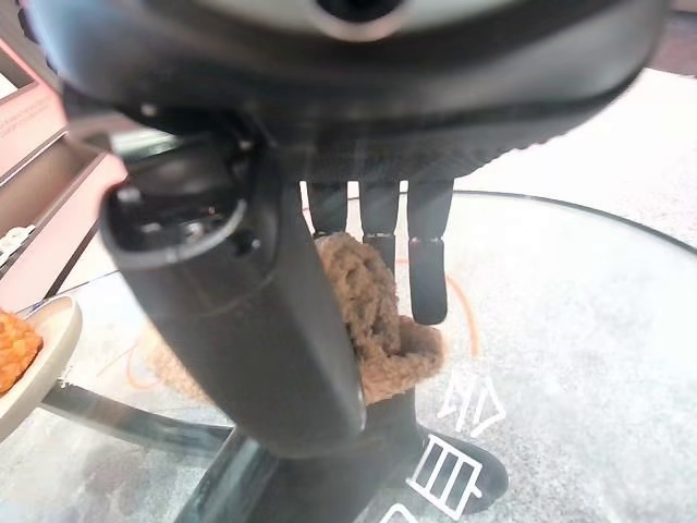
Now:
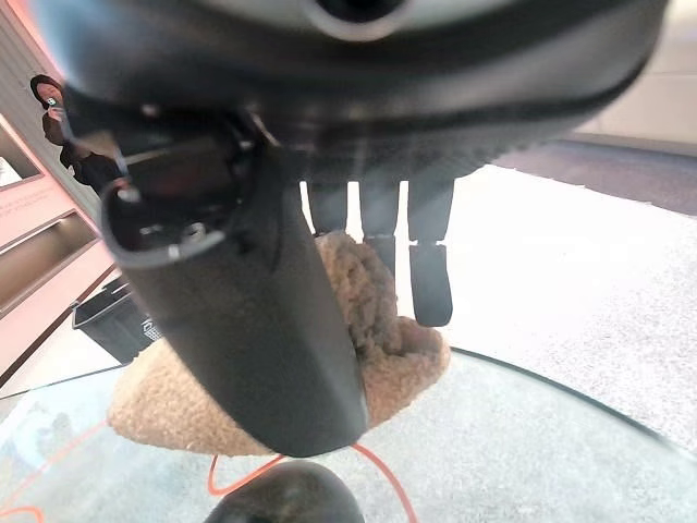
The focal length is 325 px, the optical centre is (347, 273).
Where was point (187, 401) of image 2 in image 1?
hidden
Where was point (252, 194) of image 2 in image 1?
on the gripper
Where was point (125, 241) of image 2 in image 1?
on the gripper
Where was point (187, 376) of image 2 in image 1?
hidden
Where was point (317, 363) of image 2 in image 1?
on the gripper
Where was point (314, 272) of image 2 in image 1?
on the gripper
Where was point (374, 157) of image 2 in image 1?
on the gripper
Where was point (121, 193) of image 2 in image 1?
on the gripper
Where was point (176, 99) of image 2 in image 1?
on the gripper
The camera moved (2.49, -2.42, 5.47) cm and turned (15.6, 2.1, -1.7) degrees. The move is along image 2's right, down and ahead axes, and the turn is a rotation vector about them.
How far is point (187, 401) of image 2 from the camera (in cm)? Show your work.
Same point in image 1: hidden, so can't triangulate
Estimated depth ≈ 11.0 cm
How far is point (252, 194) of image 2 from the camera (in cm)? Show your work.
Same point in image 1: it moves with the camera, so can't triangulate
Estimated depth ≈ 5.0 cm
